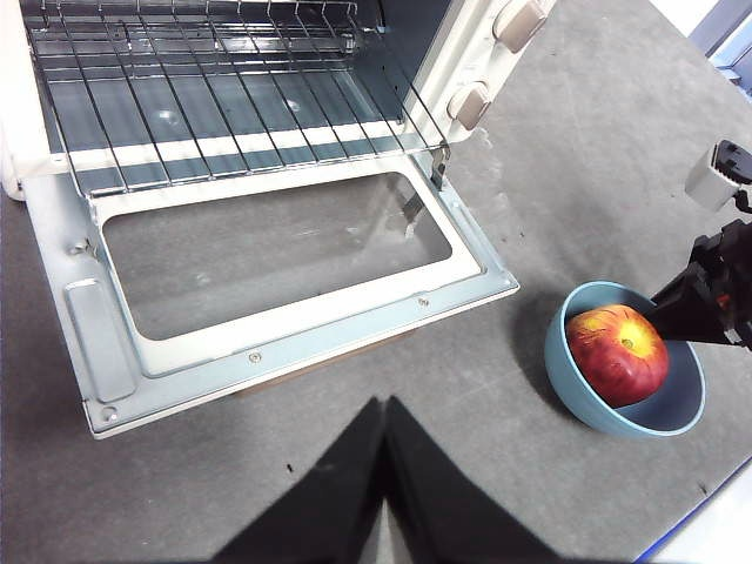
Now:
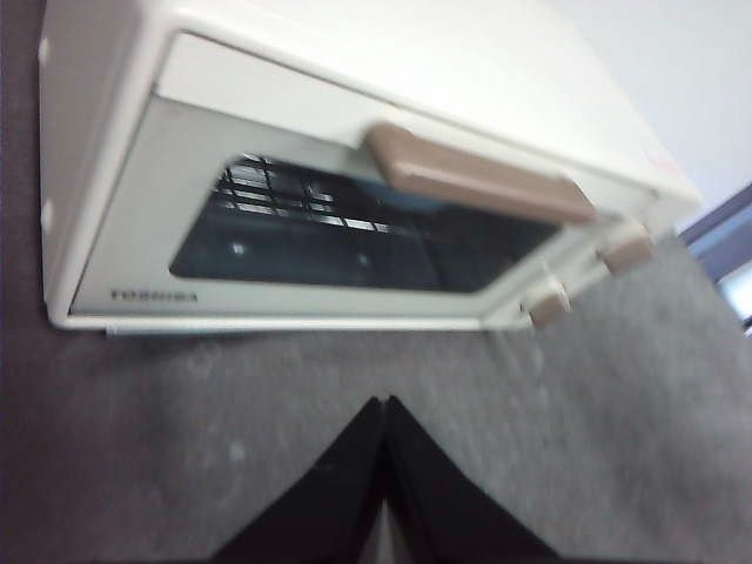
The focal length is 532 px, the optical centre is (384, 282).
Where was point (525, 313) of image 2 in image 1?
[456, 119]
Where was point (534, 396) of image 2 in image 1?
[491, 201]
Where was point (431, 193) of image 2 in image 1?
out of view
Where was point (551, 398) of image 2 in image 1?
[511, 200]
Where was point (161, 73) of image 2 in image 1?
out of view
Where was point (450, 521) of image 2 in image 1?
on the gripper
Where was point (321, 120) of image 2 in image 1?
out of view
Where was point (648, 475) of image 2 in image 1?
[619, 251]
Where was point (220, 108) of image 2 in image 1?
out of view
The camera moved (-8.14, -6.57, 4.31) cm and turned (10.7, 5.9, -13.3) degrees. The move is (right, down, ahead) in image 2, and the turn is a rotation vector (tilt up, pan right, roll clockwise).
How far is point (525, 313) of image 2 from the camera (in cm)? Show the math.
In image 1: (456, 119)
Lens distortion: small
With the camera's turn undone = (456, 119) rotated by (-10.7, -5.9, 13.3) degrees = (422, 237)
Disparity in x = 422 - 525 = -103 px
Pixels from centre = 422 - 384 = 38 px
Depth = (focal length * move right - pixels from centre * move ahead) / disparity = (532 * (-8.14) - 38 * 4.31) / (-103) = (-4330.48 - 163.78) / (-103) = -4494.26 / (-103) = 43.6 cm
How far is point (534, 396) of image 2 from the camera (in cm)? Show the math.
In image 1: (491, 201)
Lens distortion: small
With the camera's turn undone = (491, 201) rotated by (-10.7, -5.9, 13.3) degrees = (439, 321)
Disparity in x = 439 - 534 = -95 px
Pixels from centre = 439 - 384 = 55 px
Depth = (focal length * move right - pixels from centre * move ahead) / disparity = (532 * (-8.14) - 55 * 4.31) / (-95) = (-4330.48 - 237.05) / (-95) = -4567.53 / (-95) = 48.1 cm
